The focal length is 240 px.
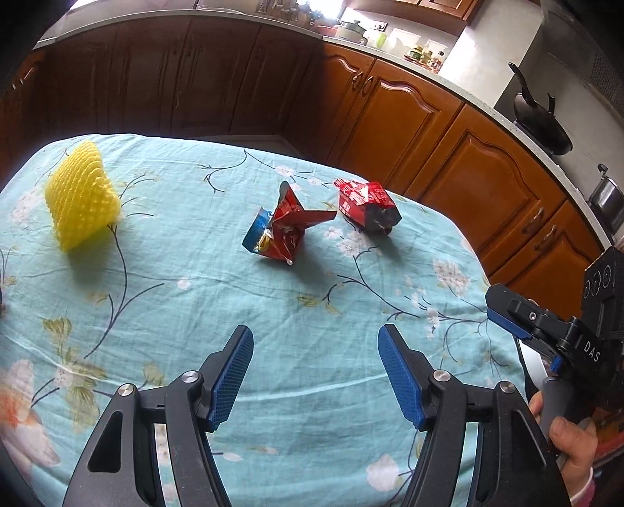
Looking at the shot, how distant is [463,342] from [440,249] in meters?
0.156

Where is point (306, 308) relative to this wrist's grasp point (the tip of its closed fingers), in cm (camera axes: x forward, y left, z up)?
(6.8, 0.7, 0.0)

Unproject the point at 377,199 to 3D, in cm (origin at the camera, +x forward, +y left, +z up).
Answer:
(26.8, -7.2, 7.7)

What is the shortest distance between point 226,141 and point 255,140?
0.190 meters

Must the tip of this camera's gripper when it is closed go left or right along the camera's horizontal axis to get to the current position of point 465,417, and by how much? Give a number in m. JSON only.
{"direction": "right", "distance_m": 0.045}

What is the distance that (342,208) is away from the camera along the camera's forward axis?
298mm

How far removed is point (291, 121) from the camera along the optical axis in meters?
1.274

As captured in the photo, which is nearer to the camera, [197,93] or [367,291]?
[367,291]

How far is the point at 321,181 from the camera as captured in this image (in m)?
0.330

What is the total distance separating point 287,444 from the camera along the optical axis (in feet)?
0.418

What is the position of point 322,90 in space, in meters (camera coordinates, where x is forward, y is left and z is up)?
(1.019, -0.036, 0.904)

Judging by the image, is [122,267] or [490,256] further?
[490,256]

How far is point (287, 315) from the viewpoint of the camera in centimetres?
18.8

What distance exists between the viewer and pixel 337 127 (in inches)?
40.83

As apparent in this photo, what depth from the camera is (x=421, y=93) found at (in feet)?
2.193

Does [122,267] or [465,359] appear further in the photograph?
[465,359]

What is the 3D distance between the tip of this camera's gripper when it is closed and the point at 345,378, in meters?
0.069

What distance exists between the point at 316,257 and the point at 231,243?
8.3cm

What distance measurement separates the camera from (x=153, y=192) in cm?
21.3

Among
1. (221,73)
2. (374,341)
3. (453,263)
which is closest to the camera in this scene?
(374,341)

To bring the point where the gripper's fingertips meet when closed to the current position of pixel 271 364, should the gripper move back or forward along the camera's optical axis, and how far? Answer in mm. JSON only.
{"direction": "forward", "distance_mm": 29}

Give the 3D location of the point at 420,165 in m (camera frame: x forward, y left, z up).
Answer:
(0.787, -0.389, 0.372)

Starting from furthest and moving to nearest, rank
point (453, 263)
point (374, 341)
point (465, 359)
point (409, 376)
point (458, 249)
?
point (458, 249), point (453, 263), point (465, 359), point (374, 341), point (409, 376)

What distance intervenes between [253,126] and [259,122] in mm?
46

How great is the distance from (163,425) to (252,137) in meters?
1.451

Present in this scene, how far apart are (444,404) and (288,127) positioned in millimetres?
1541

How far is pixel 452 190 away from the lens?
720mm
